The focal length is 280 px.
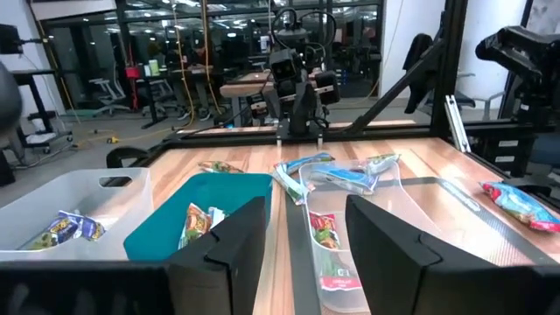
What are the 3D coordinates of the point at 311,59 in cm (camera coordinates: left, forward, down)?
(-6.0, 58.8, -21.0)

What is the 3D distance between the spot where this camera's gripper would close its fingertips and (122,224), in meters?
0.32

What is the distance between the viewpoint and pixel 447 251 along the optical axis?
6.3 cm

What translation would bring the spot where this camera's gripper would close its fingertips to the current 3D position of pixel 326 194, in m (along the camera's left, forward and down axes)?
(-0.067, 0.384, 0.041)

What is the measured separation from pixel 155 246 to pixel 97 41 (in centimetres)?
444.0

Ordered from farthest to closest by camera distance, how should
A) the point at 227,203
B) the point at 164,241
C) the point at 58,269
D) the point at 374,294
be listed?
the point at 227,203
the point at 164,241
the point at 374,294
the point at 58,269

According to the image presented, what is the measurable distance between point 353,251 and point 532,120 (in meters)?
0.90

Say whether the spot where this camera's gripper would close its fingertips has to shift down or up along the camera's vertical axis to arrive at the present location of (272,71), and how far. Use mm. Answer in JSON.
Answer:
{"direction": "up", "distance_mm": 196}

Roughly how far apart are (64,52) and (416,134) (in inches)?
182.90

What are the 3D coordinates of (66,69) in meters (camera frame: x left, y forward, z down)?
(2.934, 3.801, -1.230)

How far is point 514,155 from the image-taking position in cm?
75.0

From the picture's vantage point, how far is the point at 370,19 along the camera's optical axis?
3.55 m

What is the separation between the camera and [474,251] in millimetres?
346

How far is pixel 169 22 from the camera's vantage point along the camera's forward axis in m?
3.49

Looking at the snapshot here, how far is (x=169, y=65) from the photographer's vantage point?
3641mm

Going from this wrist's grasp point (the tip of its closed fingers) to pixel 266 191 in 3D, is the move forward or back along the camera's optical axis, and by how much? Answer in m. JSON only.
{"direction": "forward", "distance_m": 0.309}

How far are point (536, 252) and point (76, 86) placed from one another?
4.88m

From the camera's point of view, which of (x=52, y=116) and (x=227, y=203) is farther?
(x=52, y=116)

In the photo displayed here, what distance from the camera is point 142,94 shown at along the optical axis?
386.0 cm

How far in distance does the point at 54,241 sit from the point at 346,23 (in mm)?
3858

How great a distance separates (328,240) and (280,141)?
0.46m

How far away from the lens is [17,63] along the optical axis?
310.3cm

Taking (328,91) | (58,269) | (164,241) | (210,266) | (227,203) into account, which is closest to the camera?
(58,269)

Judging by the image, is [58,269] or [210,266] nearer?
[58,269]

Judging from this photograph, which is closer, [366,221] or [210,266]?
[210,266]

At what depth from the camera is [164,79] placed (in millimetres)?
3548

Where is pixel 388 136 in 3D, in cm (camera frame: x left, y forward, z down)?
(-28.4, 76.1, -6.3)
